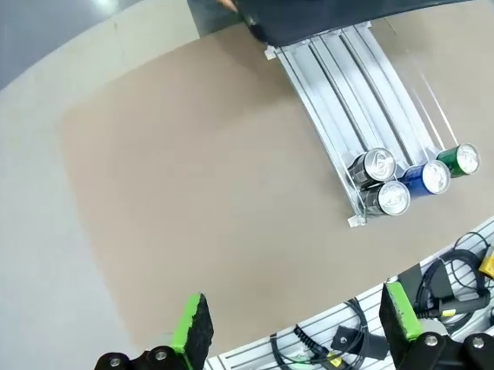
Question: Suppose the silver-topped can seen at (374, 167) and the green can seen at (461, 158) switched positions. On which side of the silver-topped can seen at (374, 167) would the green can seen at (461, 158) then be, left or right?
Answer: left

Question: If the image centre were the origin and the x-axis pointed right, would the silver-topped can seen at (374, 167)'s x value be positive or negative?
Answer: positive

